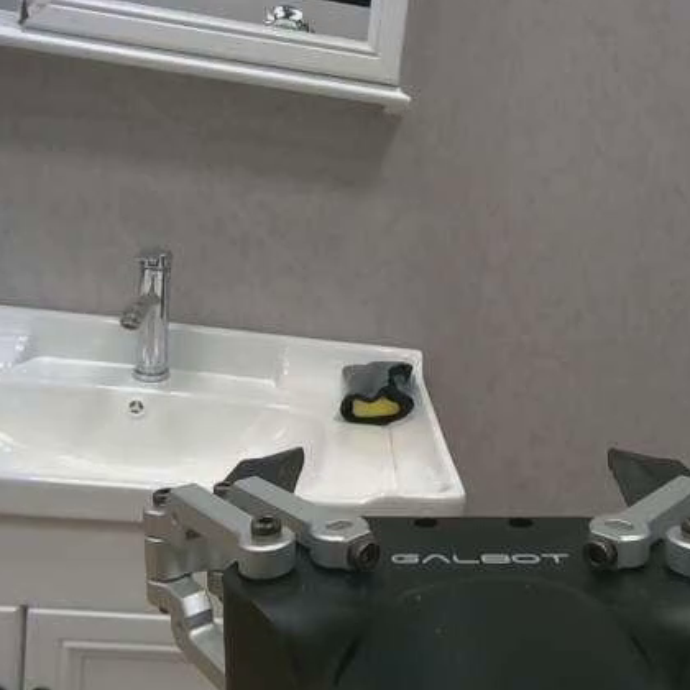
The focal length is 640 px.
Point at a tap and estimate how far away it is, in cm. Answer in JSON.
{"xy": [155, 367], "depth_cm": 91.9}
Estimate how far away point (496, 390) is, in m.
1.076
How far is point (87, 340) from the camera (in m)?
0.949
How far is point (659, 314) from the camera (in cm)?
107.4
